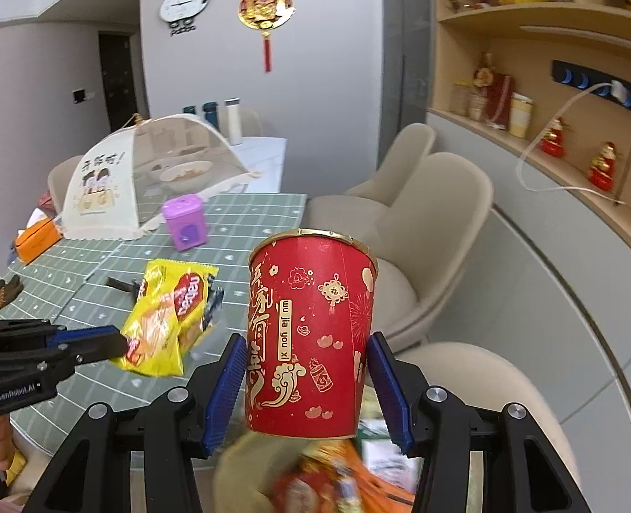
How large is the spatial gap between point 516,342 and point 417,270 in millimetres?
405

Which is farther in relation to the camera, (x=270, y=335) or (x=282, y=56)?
(x=282, y=56)

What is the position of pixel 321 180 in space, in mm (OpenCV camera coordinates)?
(49, -622, 2292)

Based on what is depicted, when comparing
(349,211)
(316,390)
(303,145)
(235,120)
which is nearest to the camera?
(316,390)

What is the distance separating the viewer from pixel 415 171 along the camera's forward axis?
35.36 inches

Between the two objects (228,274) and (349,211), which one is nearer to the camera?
(228,274)

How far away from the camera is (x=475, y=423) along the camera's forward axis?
0.065 meters

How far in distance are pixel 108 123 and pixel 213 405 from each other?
3993 millimetres

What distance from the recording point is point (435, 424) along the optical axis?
0.213 feet

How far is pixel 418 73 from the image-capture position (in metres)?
1.199

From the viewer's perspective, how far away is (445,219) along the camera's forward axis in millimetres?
743

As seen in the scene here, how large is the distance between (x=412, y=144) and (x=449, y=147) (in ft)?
0.579

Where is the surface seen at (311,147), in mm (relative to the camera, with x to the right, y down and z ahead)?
(-30, -855, 2119)

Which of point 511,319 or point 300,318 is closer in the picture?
point 300,318

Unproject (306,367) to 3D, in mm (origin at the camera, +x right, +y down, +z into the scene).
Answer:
(-3, 42, 102)

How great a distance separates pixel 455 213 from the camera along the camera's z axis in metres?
0.701

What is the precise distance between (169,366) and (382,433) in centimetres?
20.7

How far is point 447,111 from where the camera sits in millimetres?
1090

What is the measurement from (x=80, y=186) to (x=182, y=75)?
5.287ft

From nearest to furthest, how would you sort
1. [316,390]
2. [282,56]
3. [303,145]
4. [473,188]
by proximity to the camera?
[316,390], [473,188], [282,56], [303,145]

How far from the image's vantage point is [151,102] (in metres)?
1.755

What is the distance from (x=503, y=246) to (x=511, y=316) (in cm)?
20.9

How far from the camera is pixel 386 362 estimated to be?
9.7 cm
